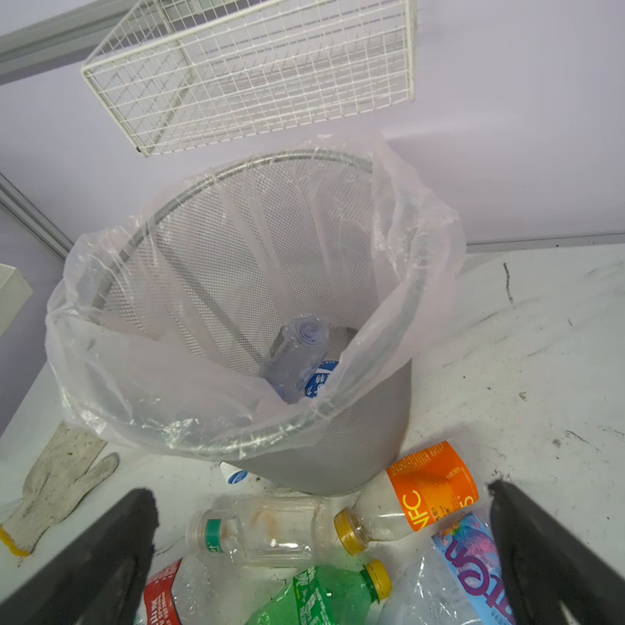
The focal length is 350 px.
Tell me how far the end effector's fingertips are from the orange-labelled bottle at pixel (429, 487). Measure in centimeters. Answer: 30.1 cm
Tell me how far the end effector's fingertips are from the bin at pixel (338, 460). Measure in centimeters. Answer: 21.8 cm
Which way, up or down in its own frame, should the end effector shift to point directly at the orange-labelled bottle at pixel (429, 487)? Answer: down
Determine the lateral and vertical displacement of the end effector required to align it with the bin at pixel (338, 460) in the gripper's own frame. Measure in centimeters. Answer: 2.0 cm to the right / 15.8 cm down
